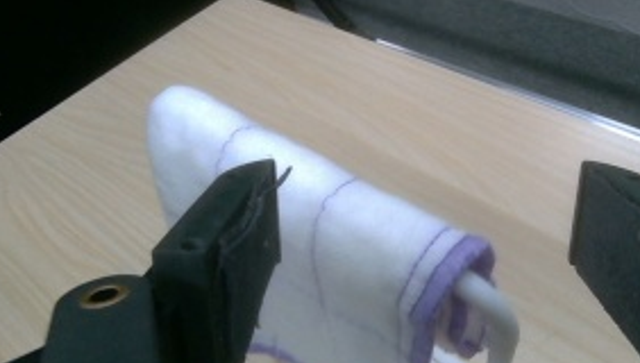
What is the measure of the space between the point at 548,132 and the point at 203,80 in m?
0.343

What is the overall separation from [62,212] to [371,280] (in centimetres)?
38.6

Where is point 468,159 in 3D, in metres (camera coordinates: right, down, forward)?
(0.122, -0.017, 0.390)

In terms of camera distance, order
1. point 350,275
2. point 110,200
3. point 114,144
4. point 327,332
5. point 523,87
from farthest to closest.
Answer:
point 523,87 → point 114,144 → point 110,200 → point 327,332 → point 350,275

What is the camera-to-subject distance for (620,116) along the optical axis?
3.757ft

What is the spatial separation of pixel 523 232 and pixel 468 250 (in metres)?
0.239

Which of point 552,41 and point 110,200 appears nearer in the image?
point 110,200

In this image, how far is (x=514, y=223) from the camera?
1.135 feet

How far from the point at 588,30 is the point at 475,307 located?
60.04 inches

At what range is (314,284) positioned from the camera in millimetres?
163

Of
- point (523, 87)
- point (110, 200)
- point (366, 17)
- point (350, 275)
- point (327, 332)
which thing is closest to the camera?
point (350, 275)

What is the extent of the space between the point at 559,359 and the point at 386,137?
0.718ft

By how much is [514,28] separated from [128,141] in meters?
1.298

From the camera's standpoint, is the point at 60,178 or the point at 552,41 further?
the point at 552,41

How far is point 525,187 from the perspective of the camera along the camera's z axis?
362 mm

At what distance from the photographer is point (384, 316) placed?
14.3cm

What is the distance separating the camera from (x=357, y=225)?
0.137m

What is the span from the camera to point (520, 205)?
0.354 metres

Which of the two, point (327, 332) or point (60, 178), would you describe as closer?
point (327, 332)

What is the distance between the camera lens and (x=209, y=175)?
0.567 ft

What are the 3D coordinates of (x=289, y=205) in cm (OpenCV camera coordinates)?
(-0.9, 0.7, 15.1)

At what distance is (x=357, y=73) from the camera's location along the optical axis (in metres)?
0.484

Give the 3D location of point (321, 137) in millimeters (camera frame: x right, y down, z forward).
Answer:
(2, -39, 439)
